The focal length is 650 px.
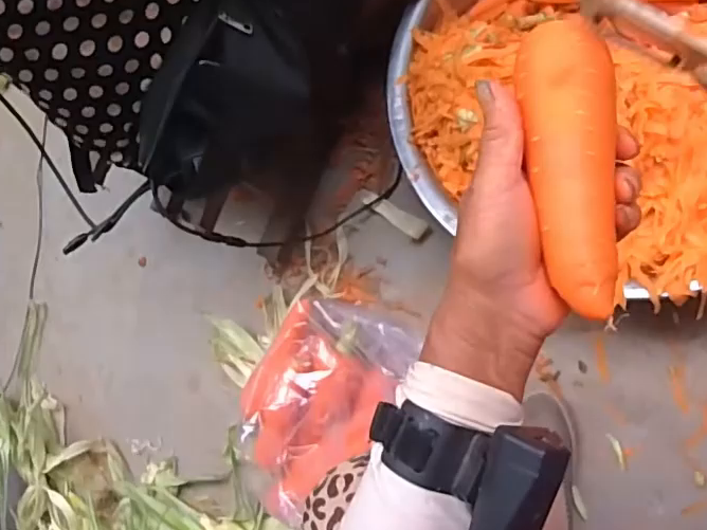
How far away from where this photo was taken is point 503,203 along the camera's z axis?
0.30 m

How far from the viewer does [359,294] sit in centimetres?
87.4

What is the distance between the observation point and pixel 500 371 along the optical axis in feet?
1.01

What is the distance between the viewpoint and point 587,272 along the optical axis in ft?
0.94

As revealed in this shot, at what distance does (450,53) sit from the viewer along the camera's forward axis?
2.314 feet

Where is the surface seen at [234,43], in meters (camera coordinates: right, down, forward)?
(-0.127, -0.214, 0.614)

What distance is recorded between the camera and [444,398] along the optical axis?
12.07 inches

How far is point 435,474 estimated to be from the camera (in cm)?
30.2

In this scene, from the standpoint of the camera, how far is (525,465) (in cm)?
27.1

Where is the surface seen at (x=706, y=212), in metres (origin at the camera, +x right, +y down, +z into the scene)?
(0.338, -0.054, 0.561)

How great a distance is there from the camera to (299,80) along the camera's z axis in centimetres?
65.6
